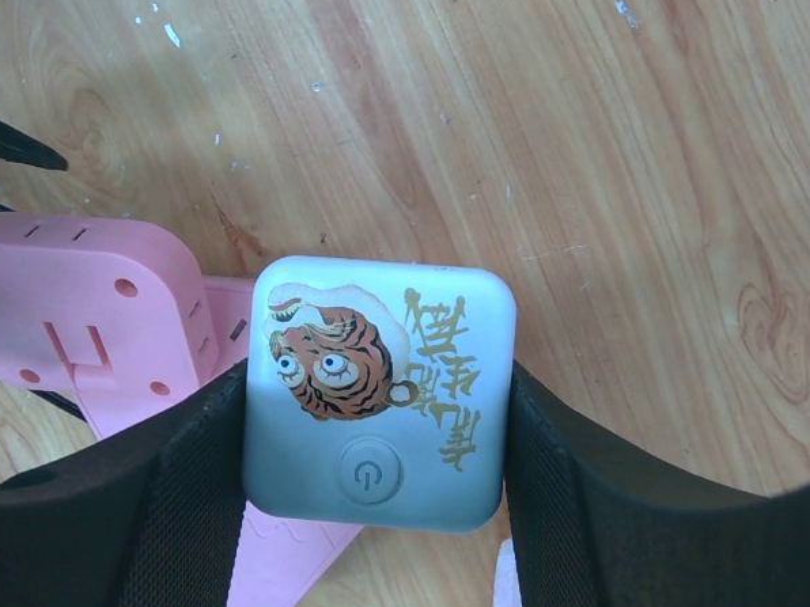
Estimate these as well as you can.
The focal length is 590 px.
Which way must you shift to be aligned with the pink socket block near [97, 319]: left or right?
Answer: Left
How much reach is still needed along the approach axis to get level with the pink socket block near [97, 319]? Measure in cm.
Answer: 1.1 cm
